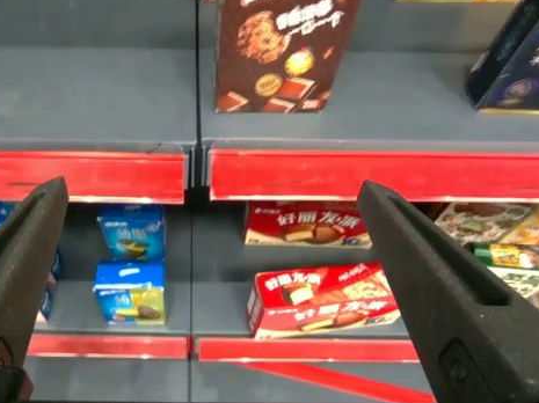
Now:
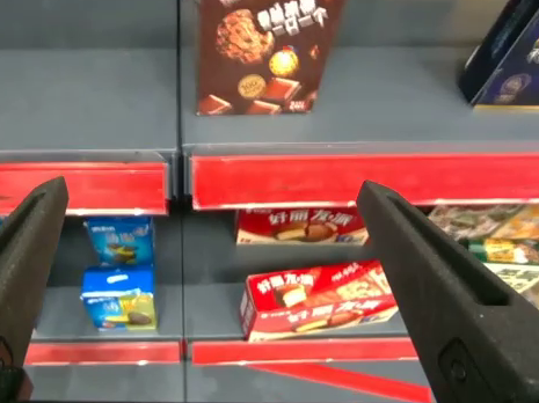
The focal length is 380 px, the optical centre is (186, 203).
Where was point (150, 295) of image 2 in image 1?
[160, 289]
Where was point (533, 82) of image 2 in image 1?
[537, 87]
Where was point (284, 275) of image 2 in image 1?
[292, 273]
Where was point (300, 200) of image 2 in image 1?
[313, 194]
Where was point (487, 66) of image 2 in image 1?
[493, 71]
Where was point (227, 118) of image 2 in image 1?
[244, 115]
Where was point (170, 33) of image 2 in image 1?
[190, 34]
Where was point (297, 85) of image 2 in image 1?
[312, 84]
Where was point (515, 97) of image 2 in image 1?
[518, 102]
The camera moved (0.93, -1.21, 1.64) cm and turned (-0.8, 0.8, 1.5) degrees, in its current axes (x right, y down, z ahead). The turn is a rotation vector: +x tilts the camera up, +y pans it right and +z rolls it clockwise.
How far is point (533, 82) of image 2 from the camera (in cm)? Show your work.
Match in image 1: (537, 87)
Lens distortion: small
With the camera's turn undone = (537, 87) rotated by (0.8, -0.8, -1.5) degrees = (526, 74)
Parallax in y = 74 − 82 = -8 px, too small to triangulate
Depth ≈ 28.9 cm
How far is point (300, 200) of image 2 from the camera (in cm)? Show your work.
Match in image 1: (313, 194)
Lens distortion: small
With the camera's turn undone = (313, 194) rotated by (0.8, -0.8, -1.5) degrees = (307, 186)
Parallax in y = 186 − 200 = -14 px
Pixels from centre = 186 − 203 = -17 px
Depth = (focal length × move down − pixels from centre × move ahead) / parallax = (380 × (-1.21) − (-17) × 1.64) / (-14) = (-459.8 − (-27.88)) / (-14) = -431.92 / (-14) = 30.9 cm
